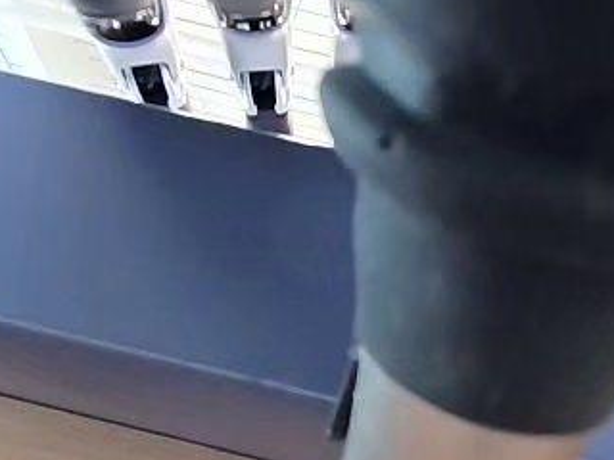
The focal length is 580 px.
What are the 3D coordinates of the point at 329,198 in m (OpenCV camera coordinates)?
(0.004, -0.005, 0.101)

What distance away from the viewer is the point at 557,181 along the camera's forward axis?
4.8cm

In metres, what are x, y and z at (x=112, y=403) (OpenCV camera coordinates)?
(-0.044, 0.040, 0.132)

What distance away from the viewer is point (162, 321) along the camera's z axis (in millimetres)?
97

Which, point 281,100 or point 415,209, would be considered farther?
point 281,100

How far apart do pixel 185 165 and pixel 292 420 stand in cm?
5.0

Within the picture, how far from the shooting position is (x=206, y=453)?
0.481ft

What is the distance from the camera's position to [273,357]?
0.095m

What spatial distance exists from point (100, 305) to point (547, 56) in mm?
78

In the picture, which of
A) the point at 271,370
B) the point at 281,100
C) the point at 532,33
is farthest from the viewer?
the point at 281,100

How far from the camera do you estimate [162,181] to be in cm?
10.4

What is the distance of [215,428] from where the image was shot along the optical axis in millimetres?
128

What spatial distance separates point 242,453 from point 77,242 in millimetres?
71

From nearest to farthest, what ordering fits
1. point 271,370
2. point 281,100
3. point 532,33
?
point 532,33 → point 271,370 → point 281,100

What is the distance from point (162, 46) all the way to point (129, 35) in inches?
0.44

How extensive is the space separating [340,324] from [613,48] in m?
0.060

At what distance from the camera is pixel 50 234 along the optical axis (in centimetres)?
10.0

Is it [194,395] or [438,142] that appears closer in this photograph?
[438,142]

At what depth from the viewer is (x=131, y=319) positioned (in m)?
0.097

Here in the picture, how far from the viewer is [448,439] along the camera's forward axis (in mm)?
61

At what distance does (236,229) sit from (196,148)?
0.017m

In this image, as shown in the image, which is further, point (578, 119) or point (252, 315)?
point (252, 315)

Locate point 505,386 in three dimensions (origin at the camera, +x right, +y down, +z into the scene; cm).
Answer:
(2.0, 1.6, 5.6)
